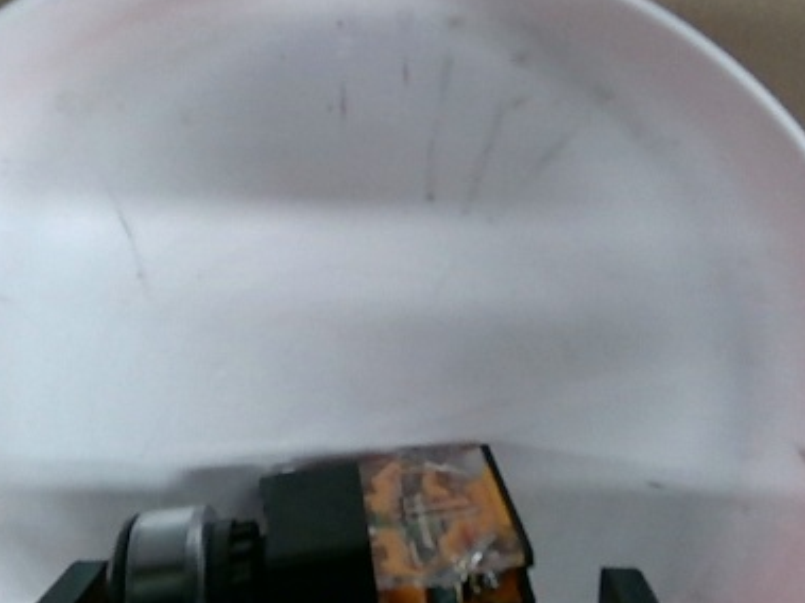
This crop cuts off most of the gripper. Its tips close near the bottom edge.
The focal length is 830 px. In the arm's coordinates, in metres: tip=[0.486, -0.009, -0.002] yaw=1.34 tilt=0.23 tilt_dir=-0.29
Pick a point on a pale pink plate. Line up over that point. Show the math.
Pale pink plate: at (353, 200)
Where the gripper would land: (366, 582)
Offset right in the image ≈ 0.000 m
Offset up in the image ≈ 0.079 m
Image right, in the arm's axes = (cos(yaw), sin(yaw)) = (cos(1.34), sin(1.34)) = (0.229, 0.973)
Image up, in the arm's axes = (-sin(yaw), cos(yaw)) = (-0.973, 0.229)
Move = offset right × image right + offset up × image up = 0.000 × (0.229, 0.973) + 0.079 × (-0.973, 0.229) = (-0.077, 0.018) m
Target = tip + move = (0.486, -0.009) + (-0.077, 0.018) = (0.409, 0.009) m
Length of the move = √((-0.077)² + 0.018²) = 0.079 m
Already lined up (within 0.02 m)? 0.079 ≥ 0.02, so no
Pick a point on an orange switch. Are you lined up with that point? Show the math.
Orange switch: at (332, 591)
Where the gripper would land: (366, 582)
Offset right in the image ≈ -0.002 m
Offset up in the image ≈ 0.023 m
Image right, in the arm's axes = (cos(yaw), sin(yaw)) = (cos(1.34), sin(1.34)) = (0.229, 0.973)
Image up, in the arm's axes = (-sin(yaw), cos(yaw)) = (-0.973, 0.229)
Move = offset right × image right + offset up × image up = -0.002 × (0.229, 0.973) + 0.023 × (-0.973, 0.229) = (-0.023, 0.003) m
Target = tip + move = (0.486, -0.009) + (-0.023, 0.003) = (0.463, -0.006) m
Length of the move = √((-0.023)² + 0.003²) = 0.023 m
Lined up (within 0.02 m)? 0.023 ≥ 0.02, so no
